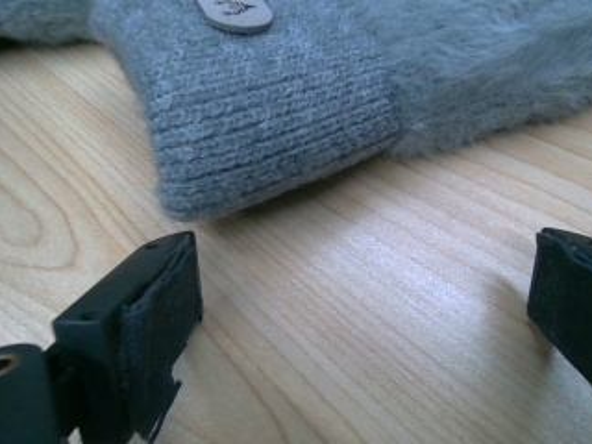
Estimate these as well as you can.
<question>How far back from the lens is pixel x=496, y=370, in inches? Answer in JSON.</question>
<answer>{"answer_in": 3.6}</answer>
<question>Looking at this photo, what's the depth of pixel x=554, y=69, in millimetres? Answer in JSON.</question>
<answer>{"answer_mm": 108}</answer>
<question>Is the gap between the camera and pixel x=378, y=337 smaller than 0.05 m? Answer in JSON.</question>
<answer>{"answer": false}</answer>
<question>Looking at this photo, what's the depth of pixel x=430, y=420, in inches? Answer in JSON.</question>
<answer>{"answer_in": 3.4}</answer>
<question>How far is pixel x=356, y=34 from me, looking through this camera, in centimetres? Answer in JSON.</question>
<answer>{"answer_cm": 10.2}</answer>
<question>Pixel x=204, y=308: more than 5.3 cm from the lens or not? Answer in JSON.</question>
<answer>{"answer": true}</answer>
